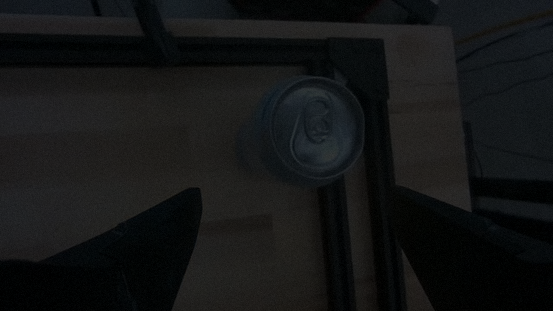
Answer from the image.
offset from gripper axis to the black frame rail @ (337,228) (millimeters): right 48 / down 105
